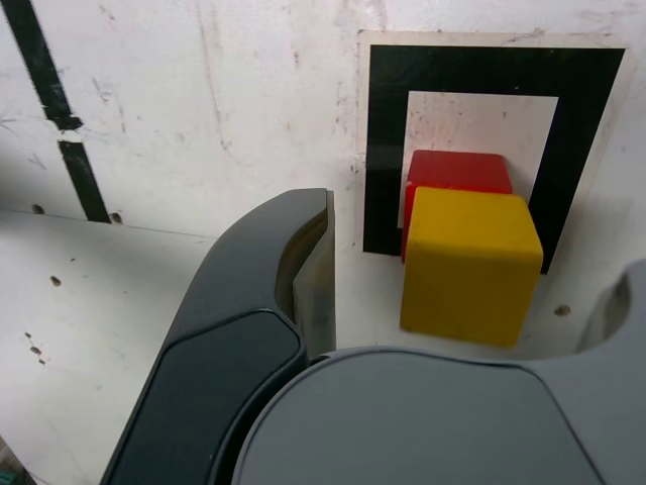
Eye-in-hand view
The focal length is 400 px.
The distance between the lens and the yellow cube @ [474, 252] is 11.9 cm.
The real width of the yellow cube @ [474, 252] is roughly 3.9 cm.
